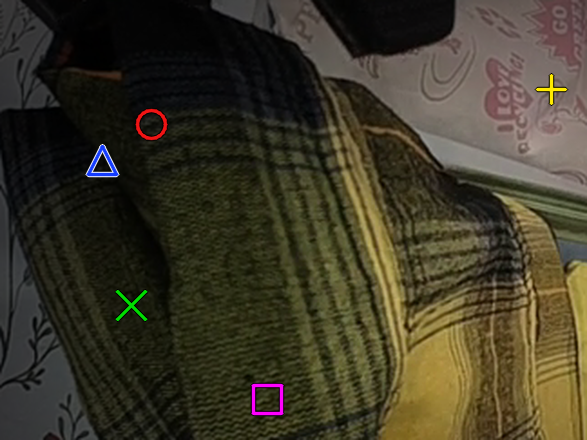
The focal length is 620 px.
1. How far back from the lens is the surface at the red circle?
roughly 7.6 cm
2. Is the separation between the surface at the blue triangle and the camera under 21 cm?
yes
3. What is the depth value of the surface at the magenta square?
roughly 7.0 cm
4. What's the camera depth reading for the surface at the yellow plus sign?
roughly 31.7 cm
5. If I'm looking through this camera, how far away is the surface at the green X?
roughly 8.6 cm
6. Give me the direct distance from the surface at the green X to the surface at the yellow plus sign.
roughly 29.6 cm
